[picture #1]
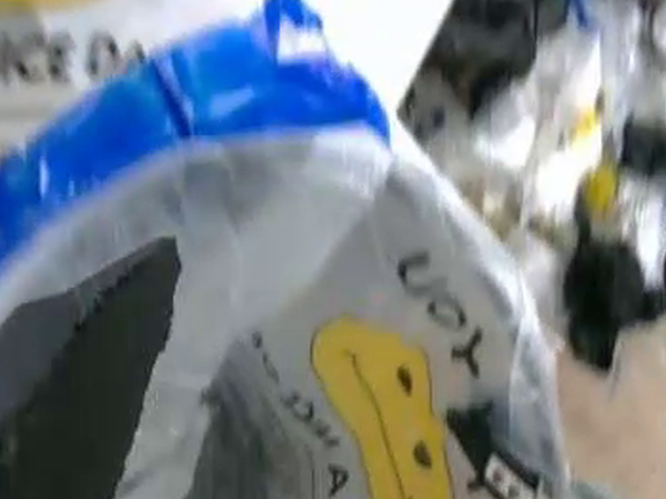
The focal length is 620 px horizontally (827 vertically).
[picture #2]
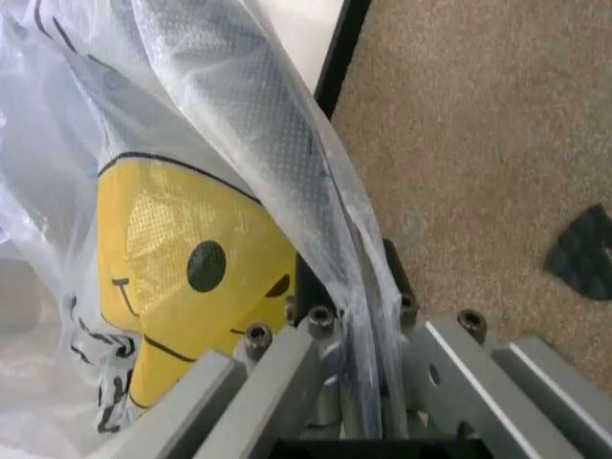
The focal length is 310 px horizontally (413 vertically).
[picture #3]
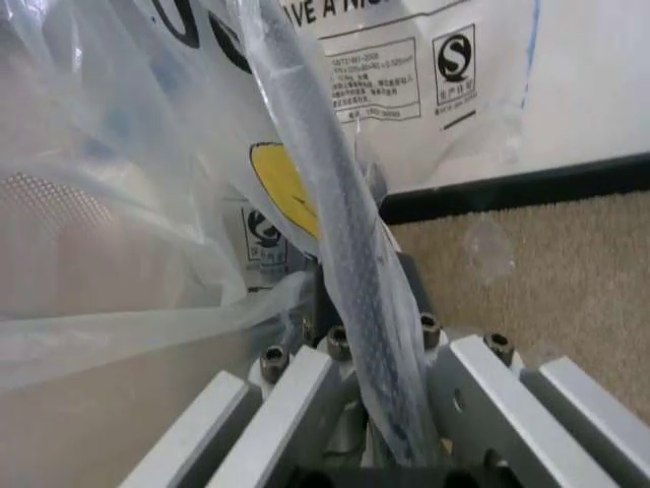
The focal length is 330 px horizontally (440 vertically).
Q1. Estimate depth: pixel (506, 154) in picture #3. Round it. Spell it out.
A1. Forty-one centimetres.

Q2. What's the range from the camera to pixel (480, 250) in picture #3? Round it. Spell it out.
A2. Fifty-one centimetres.

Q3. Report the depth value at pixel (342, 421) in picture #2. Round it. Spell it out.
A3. Ten centimetres.

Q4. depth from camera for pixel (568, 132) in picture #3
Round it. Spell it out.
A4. Forty-four centimetres.

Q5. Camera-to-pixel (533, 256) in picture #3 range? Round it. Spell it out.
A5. Forty-eight centimetres.

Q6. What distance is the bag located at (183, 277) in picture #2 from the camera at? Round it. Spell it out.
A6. Twelve centimetres.

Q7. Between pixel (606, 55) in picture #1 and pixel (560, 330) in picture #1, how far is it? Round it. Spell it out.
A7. Thirty-two centimetres.

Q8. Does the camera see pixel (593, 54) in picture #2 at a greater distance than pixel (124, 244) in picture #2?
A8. Yes.

